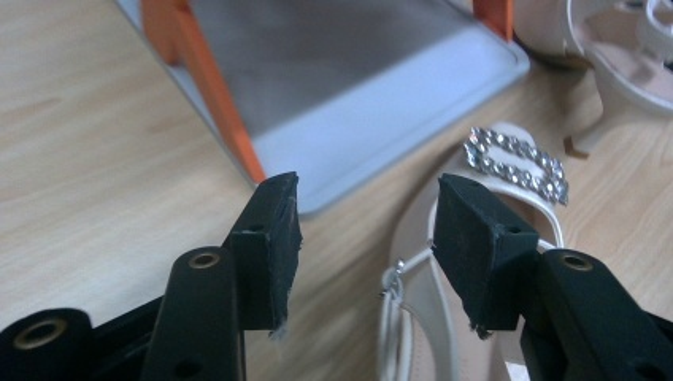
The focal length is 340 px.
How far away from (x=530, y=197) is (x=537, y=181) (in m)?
0.012

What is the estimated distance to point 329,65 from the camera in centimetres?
24.9

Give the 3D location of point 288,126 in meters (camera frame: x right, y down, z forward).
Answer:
(-0.030, -0.041, 0.220)

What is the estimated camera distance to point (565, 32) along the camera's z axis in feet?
0.776

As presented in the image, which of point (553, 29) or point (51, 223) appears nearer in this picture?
point (51, 223)

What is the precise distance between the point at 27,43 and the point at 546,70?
392mm

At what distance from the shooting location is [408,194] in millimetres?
216

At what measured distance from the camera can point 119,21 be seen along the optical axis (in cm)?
25.5

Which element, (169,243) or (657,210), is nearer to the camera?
(169,243)

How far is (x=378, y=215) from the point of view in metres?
0.207

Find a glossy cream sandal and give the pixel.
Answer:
[443, 316]

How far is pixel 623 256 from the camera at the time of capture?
0.699 feet

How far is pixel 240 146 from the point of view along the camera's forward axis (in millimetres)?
179

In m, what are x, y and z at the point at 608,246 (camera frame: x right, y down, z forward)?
(0.173, 0.036, 0.215)

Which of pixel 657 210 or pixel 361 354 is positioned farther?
pixel 657 210

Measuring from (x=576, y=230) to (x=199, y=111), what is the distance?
0.837ft

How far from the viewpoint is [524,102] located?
0.869ft

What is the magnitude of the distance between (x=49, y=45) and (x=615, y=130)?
0.417 metres
